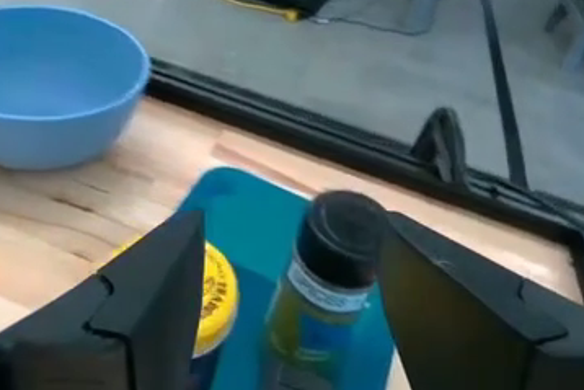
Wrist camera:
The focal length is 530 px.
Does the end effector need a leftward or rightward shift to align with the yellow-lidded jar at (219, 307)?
left
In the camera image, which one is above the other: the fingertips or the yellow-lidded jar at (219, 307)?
the fingertips
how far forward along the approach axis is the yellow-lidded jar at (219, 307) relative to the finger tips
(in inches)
2.4
